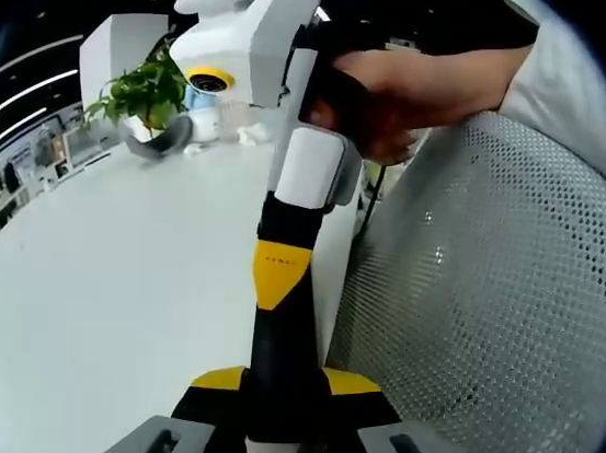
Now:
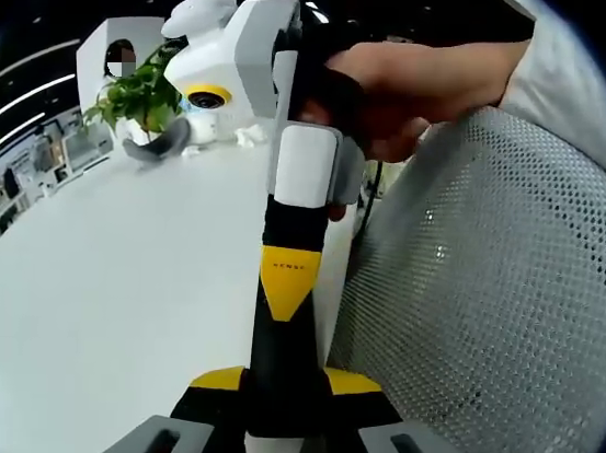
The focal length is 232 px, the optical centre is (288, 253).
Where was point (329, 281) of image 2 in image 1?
[328, 282]
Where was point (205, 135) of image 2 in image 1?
[207, 133]
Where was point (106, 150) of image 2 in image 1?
[108, 146]
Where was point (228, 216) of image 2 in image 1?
[230, 213]
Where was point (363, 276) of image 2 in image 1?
[362, 274]
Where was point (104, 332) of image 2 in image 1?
[105, 326]
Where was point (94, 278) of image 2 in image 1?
[95, 272]
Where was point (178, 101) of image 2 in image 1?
[181, 98]
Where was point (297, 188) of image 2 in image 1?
[299, 189]
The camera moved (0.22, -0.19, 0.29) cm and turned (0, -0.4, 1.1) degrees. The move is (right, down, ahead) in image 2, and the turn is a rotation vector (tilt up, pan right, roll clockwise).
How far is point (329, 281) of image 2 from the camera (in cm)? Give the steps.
In image 1: (328, 282)
Lens distortion: small
Without the rotation = (328, 282) rotated by (0, 0.4, -1.1) degrees = (330, 281)
Disparity in x = 330 - 329 = 1 px, too small to triangulate
Depth ≈ 17.8 cm
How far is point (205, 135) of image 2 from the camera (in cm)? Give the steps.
In image 1: (207, 133)
Lens distortion: too large to triangulate
Depth ≈ 50.0 cm
